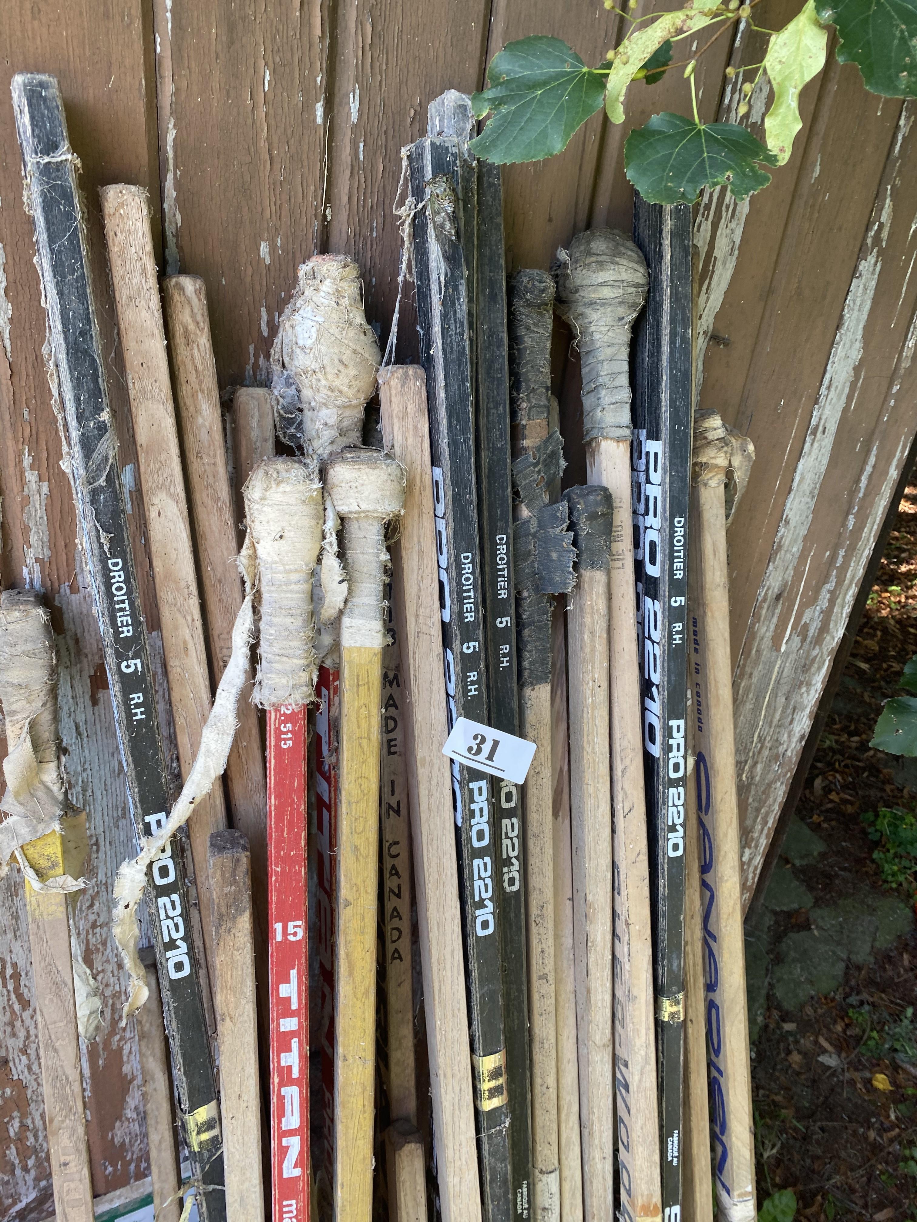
From the image, the width of the wooden hockey stick shaft at (x=162, y=502) is estimated at 3.0 cm.
The estimate for the length of the auction tag at (x=489, y=750) is 6.6 cm.
The distance of the green leaf at (x=693, y=159) from the auction tag at (x=489, y=750) is about 43.9 cm.
